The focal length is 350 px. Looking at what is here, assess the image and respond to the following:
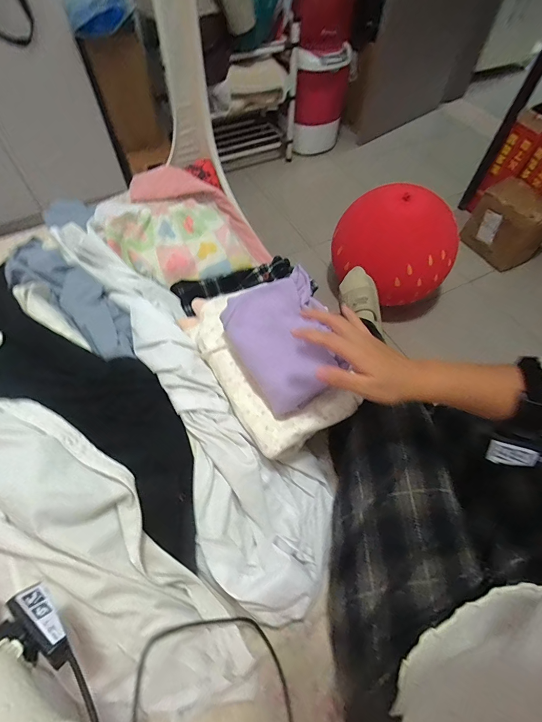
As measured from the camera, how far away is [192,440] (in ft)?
1.756

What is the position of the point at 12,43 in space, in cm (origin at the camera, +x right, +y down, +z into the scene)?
(-87.2, -106.8, 117.3)

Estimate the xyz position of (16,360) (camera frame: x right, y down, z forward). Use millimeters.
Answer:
(-359, 0, 492)

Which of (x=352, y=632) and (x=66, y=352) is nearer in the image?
(x=352, y=632)

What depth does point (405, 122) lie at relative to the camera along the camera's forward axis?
2.253 m

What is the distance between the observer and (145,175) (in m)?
0.896

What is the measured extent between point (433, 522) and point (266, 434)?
24.0 centimetres

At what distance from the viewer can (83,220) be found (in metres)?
0.877

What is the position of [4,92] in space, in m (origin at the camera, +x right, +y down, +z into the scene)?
(-0.967, -0.975, 1.264)

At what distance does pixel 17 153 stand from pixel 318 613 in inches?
72.99

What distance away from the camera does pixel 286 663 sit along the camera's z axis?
1.508 feet

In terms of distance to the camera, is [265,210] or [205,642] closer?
[205,642]

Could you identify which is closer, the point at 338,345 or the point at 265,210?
the point at 338,345

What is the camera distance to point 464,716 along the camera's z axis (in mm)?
210

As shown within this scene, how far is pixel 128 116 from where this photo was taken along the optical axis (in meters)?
1.489

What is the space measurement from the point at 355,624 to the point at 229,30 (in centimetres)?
185.7

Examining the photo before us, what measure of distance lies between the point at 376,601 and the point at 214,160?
95.3 centimetres

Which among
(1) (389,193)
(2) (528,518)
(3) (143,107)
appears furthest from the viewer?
(3) (143,107)

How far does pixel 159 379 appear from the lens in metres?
0.563

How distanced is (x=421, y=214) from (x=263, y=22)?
1.238m

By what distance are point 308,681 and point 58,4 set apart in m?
1.913

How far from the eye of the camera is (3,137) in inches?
53.05

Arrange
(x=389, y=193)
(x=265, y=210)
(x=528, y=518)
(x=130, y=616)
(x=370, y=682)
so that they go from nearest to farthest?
(x=370, y=682) → (x=130, y=616) → (x=528, y=518) → (x=389, y=193) → (x=265, y=210)
